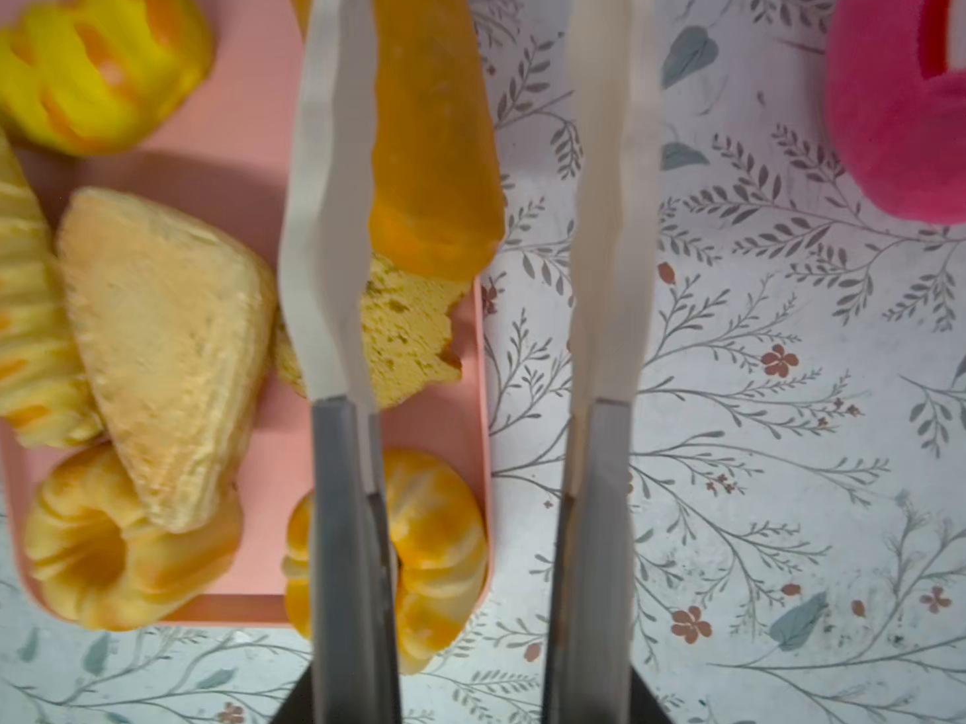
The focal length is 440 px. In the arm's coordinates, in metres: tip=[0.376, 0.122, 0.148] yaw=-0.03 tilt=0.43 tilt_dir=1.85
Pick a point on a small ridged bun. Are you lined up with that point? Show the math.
Small ridged bun: pixel (116, 571)
Spot straight below the gripper: (503, 472)
Gap right in the picture: about -0.177 m
Gap up in the picture: about -0.038 m
Picture right, in the arm's axes = (cos(yaw), sin(yaw)) = (cos(-0.03), sin(-0.03)) = (1.000, -0.030)
Picture up, in the arm's axes = (-sin(yaw), cos(yaw)) = (0.030, 1.000)
Move = gap right * picture right + gap up * picture up = -0.177 * (1.000, -0.030) + (-0.038) * (0.030, 1.000) = (-0.178, -0.033) m
Goal = tip + move = (0.376, 0.122) + (-0.178, -0.033) = (0.198, 0.089) m
Distance to move = sqrt((-0.178)^2 + (-0.033)^2) = 0.181 m
Lined up (within 0.02 m)? 0.181 >= 0.02, so no
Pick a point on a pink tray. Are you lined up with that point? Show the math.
Pink tray: pixel (213, 164)
Spot straight below the gripper: (503, 472)
Gap right in the picture: about -0.143 m
Gap up in the picture: about 0.145 m
Picture right, in the arm's axes = (cos(yaw), sin(yaw)) = (cos(-0.03), sin(-0.03)) = (1.000, -0.030)
Picture up, in the arm's axes = (-sin(yaw), cos(yaw)) = (0.030, 1.000)
Move = gap right * picture right + gap up * picture up = -0.143 * (1.000, -0.030) + 0.145 * (0.030, 1.000) = (-0.139, 0.149) m
Goal = tip + move = (0.376, 0.122) + (-0.139, 0.149) = (0.237, 0.271) m
Distance to move = sqrt((-0.139)^2 + 0.149^2) = 0.204 m
Lined up (within 0.02 m)? 0.204 >= 0.02, so no
